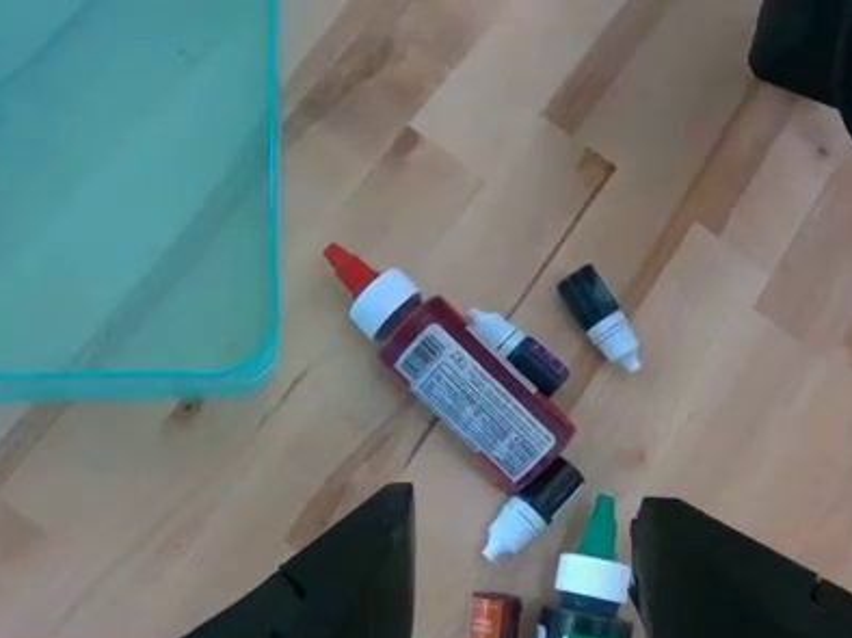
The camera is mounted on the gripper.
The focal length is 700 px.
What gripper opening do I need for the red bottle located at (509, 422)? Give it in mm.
About 32 mm across.
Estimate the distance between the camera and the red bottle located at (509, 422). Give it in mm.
I'd estimate 259 mm.
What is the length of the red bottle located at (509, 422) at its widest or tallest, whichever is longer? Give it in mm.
Roughly 120 mm.
